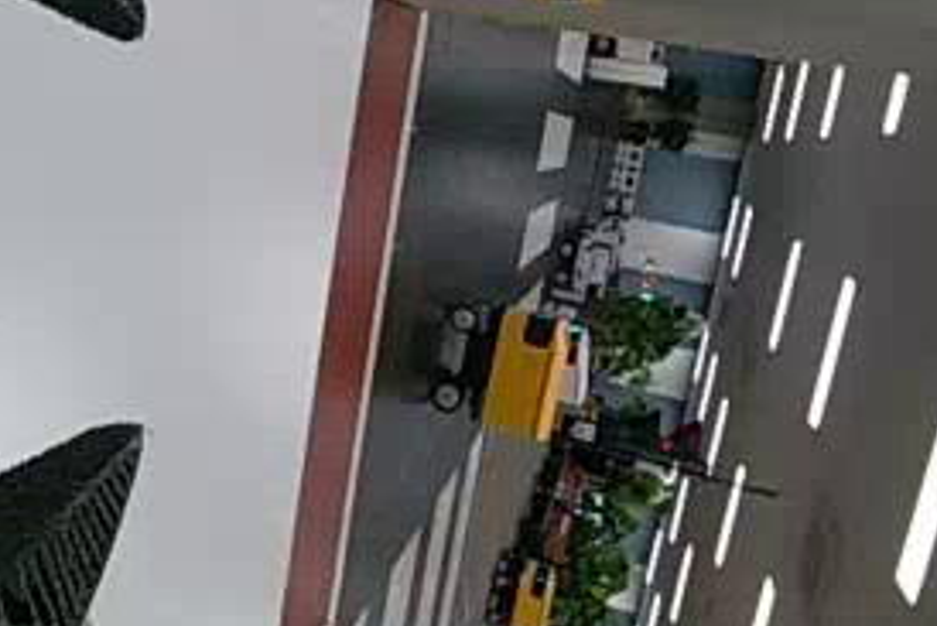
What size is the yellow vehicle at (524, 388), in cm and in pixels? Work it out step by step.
Physical size ≈ 70.8 cm
Edge pixels: (516, 432), (539, 314)
Size in the image = √((539 - 516)² + (432 - 314)²) = 120 px
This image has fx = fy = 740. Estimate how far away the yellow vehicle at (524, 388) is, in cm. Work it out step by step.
Depth = focal length · physical size / size in the image = 740 · 70.8 / 120 = 436.6 cm
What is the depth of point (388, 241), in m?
3.480
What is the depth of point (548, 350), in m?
4.313
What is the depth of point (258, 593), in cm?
59.8
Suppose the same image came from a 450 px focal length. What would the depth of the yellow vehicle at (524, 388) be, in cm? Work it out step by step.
Depth = focal length · physical size / size in the image = 450 · 70.8 / 120 = 265.5 cm
